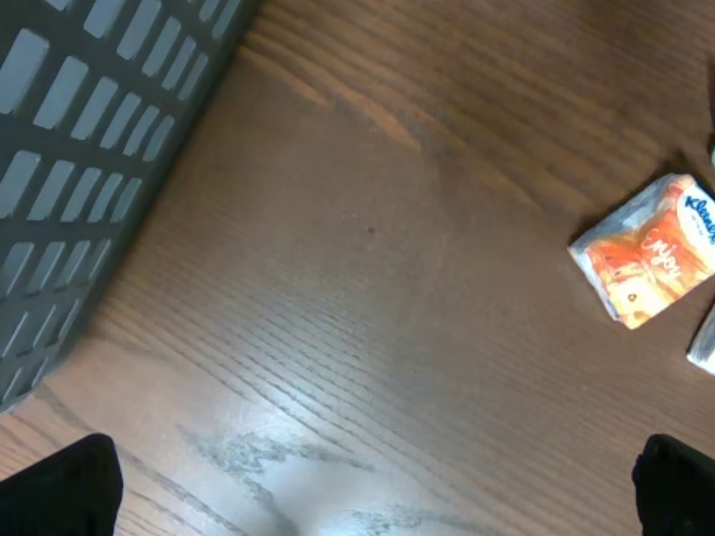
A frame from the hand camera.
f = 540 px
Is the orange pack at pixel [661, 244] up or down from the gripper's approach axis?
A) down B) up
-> A
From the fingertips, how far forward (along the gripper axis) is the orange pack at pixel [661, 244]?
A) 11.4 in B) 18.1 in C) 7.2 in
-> C
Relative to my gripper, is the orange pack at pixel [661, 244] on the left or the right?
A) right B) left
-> A
